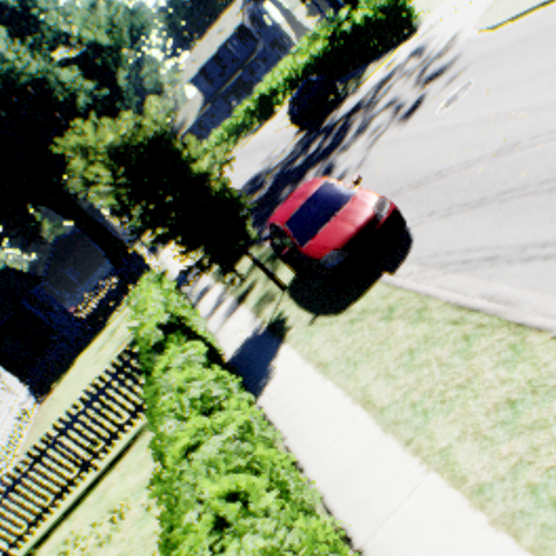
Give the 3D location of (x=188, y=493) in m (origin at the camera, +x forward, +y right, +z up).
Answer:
(6.43, -0.84, -2.09)

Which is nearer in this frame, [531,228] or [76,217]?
[531,228]

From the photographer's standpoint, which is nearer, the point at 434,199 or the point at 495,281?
the point at 495,281

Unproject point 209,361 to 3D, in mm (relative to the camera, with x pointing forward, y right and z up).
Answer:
(12958, -1215, -1633)

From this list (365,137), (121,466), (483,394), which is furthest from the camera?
(365,137)

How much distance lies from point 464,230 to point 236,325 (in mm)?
8169

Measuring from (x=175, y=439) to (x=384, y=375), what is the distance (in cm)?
288

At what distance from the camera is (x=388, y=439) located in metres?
7.78

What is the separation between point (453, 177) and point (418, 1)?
106 ft

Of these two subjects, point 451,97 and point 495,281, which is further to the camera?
point 451,97

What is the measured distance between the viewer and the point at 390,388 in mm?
8686

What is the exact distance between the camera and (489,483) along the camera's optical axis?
19.0 feet

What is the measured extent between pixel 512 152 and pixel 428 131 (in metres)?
5.89

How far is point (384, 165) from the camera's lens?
18685 millimetres

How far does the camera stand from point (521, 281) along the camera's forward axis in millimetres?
8370

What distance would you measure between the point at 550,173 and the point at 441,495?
5903 millimetres

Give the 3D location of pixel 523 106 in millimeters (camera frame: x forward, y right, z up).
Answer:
(13356, 4857, 3291)

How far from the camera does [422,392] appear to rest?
7.97 meters

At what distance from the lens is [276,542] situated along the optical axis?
4.78 metres

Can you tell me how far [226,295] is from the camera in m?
21.7

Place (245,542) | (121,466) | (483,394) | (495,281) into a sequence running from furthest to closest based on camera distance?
(121,466)
(495,281)
(483,394)
(245,542)

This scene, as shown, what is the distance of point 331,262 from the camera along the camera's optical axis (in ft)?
41.7

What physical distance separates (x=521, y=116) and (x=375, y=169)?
637cm
